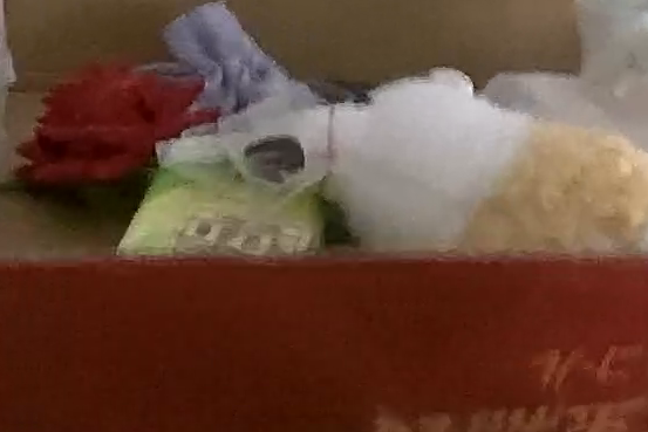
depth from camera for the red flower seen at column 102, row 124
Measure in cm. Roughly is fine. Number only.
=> 25
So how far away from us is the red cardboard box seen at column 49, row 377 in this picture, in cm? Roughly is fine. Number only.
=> 14
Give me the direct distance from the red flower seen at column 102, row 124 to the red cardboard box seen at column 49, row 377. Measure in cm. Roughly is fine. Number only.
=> 13
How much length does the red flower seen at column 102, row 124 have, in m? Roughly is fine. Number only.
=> 0.06
